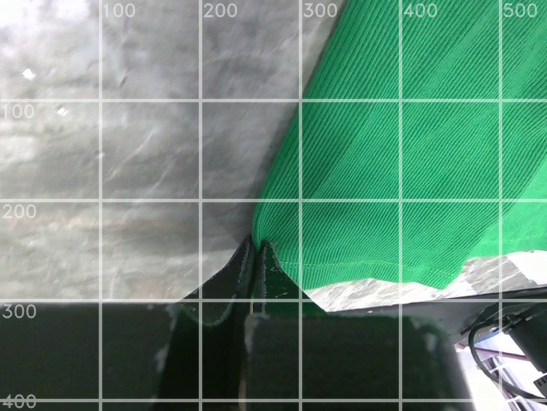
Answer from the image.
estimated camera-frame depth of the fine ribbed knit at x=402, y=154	14.0 centimeters.
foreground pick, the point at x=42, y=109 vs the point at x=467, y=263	The point at x=42, y=109.
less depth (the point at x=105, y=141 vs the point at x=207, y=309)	The point at x=207, y=309.
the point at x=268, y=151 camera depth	11.8 centimeters.
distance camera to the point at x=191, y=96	9.4 centimeters.
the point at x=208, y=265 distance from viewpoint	15.7 centimeters.
